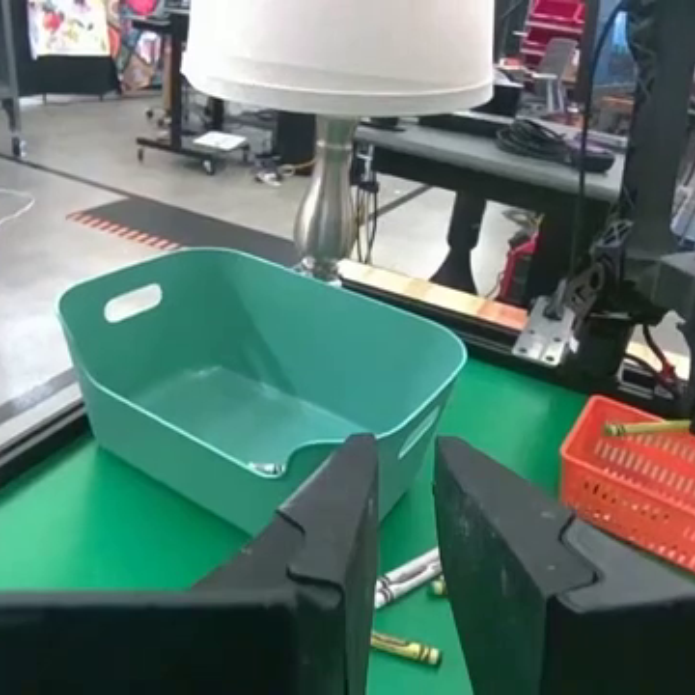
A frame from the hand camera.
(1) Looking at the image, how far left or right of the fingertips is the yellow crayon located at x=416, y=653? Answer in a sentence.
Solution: Taken left-right from the claw, the yellow crayon located at x=416, y=653 is located 2.7 centimeters to the right.
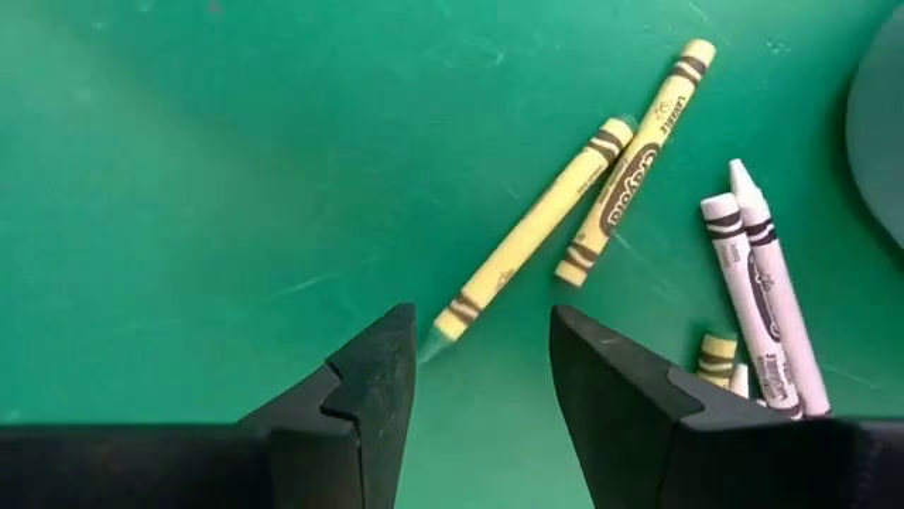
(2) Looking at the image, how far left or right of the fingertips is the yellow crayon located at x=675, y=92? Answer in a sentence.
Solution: Taken left-right from the claw, the yellow crayon located at x=675, y=92 is located 5.3 centimeters to the right.
